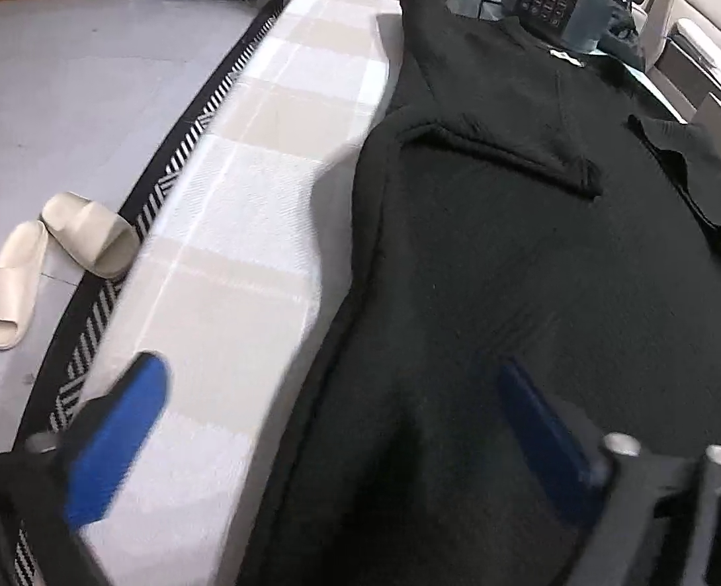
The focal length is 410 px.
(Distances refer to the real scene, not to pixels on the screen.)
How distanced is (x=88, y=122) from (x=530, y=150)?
126.0cm

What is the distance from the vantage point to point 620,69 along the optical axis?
47.3 cm

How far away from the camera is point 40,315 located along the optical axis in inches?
25.49

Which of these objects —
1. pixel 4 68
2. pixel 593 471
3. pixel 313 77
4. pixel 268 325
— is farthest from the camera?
pixel 4 68

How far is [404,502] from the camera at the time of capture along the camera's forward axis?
0.137 m

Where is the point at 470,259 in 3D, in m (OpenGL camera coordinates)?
(0.059, 0.017, -0.212)

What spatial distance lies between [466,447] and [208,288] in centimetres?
13.5

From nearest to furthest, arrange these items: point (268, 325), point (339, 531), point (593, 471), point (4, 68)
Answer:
point (593, 471) < point (339, 531) < point (268, 325) < point (4, 68)

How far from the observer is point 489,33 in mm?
414

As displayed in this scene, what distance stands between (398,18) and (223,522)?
0.536m

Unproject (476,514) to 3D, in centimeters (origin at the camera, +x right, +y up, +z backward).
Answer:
(4.6, -8.8, -13.9)

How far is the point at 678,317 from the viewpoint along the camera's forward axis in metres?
0.222

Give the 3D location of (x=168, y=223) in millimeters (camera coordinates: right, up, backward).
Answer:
(-101, 35, -196)

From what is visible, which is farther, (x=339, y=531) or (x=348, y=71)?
(x=348, y=71)

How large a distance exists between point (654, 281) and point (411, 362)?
0.202 meters

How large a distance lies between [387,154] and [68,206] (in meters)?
0.842

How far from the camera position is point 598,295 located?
215 millimetres

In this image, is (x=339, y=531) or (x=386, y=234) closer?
(x=339, y=531)

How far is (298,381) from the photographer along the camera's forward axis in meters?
0.169

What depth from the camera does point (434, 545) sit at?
0.129 metres

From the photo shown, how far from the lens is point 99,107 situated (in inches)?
39.97

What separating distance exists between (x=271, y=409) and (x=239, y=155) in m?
0.159
